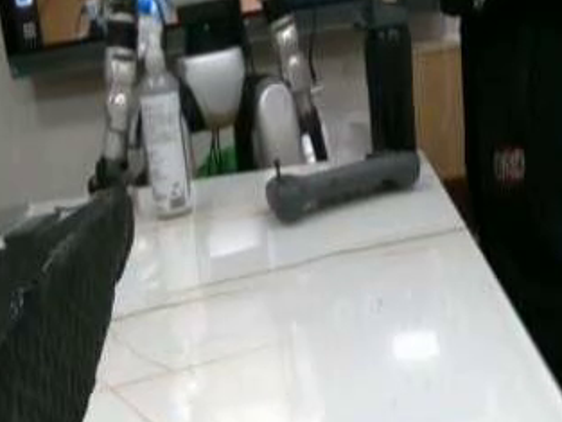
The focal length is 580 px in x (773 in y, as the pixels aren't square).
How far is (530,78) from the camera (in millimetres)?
1125

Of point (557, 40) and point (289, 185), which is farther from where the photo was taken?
point (557, 40)

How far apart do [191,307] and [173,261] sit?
134mm

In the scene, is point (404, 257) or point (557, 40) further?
point (557, 40)

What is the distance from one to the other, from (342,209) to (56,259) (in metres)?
0.70

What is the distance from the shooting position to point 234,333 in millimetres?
529

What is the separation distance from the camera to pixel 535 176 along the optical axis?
3.810 ft

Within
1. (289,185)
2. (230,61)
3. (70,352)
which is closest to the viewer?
(70,352)

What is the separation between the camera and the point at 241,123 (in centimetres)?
125.8

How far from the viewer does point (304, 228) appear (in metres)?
0.73

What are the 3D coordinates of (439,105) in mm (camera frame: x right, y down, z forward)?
(640, -321, 2283)

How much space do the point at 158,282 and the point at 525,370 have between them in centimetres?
40.4

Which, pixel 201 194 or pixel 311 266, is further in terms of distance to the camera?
pixel 201 194

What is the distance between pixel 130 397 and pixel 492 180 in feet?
3.14

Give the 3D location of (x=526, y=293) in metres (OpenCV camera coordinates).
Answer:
(0.542, 0.135, 1.237)

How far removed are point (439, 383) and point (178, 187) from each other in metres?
0.54

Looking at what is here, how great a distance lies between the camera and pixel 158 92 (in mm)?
840

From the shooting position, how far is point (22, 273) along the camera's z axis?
0.305ft

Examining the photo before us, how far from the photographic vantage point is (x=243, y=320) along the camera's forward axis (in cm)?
54.5

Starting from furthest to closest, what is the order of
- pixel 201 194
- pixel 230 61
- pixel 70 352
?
pixel 230 61
pixel 201 194
pixel 70 352

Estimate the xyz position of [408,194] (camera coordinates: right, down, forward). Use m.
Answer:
(0.179, -0.018, 0.794)

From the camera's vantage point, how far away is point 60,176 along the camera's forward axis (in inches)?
110.73

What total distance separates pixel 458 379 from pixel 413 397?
36 mm
